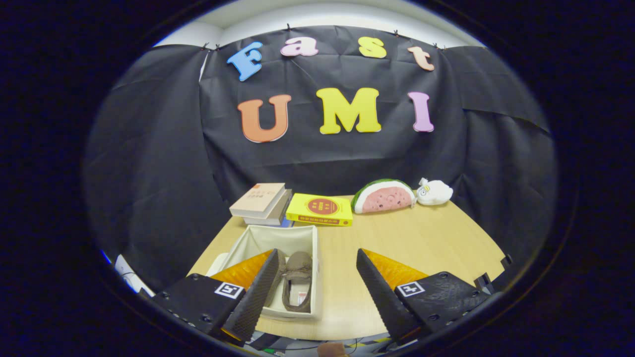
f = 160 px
Please tell me the depth of the point at 326,147 as seen from the camera. (in cm) A rough figure will do. -> 92 centimetres
Please tell me the depth of the watermelon plush at pixel 385,197 as seen from the camera. (in cm) A rough figure will do. -> 66 centimetres
Please tell me the depth of the point at 361,128 as seen from the camera. (in cm) A rough figure will do. -> 87 centimetres
Please tell me the depth of the white plush at pixel 434,192 as seen from the camera. (in cm) A rough figure will do. -> 63 centimetres
Please tell me the depth of the desk at pixel 412,243 as seen from the camera. (in cm) A rough figure will do. -> 47 centimetres
Please tell me the depth of the point at 325,88 as seen from the camera. (in cm) A rough figure will do. -> 79 centimetres
